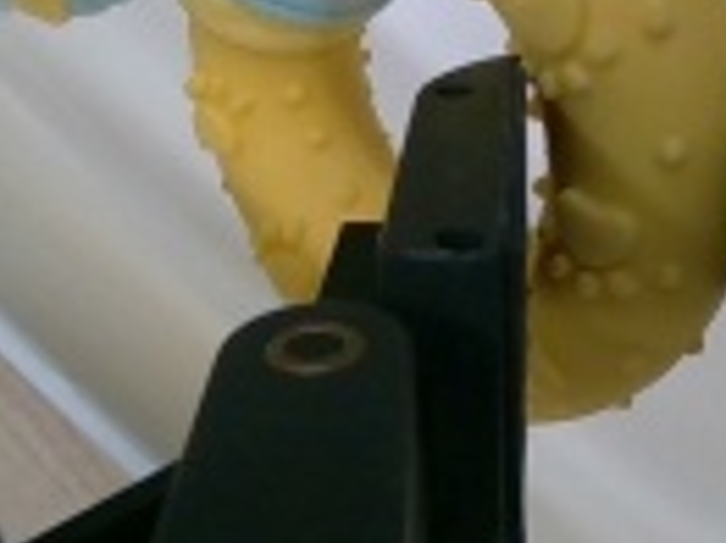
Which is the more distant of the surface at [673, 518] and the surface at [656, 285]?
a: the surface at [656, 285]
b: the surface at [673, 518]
b
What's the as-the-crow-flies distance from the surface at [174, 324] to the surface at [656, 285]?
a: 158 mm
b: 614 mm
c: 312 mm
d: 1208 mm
a
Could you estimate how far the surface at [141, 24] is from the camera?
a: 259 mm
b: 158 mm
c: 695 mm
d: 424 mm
a
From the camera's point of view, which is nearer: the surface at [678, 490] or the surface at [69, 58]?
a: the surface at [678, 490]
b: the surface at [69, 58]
a
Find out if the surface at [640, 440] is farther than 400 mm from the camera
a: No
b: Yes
a
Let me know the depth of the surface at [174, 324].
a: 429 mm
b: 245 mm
b
